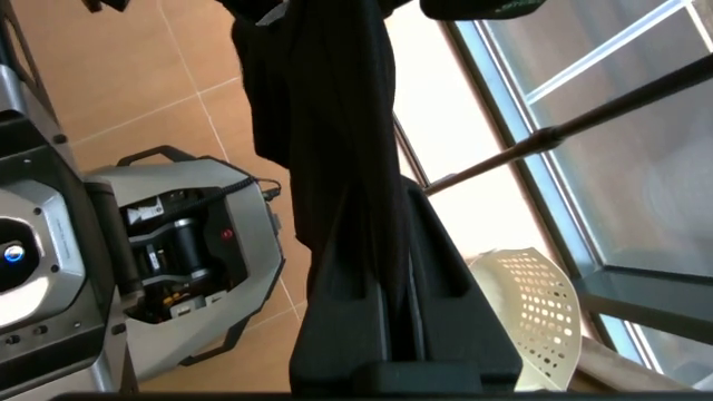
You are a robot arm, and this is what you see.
How far is pixel (168, 354) from me, looking through this camera? roughly 949 millimetres
Is pixel (133, 40) further away from the camera than pixel (23, 341)? Answer yes or no. yes
What distance separates pixel (232, 258) from the camera? roughly 1005 millimetres
Pixel (81, 106) from pixel (456, 45), distance? roughly 1376 millimetres
closer to camera: pixel (537, 355) or pixel (456, 45)? pixel (537, 355)
How far away does pixel (81, 106) sit from the point where this was shot? roughly 1261 millimetres
What is the Euclidean distance between pixel (133, 40) and pixel (232, 258)? roughly 928 millimetres
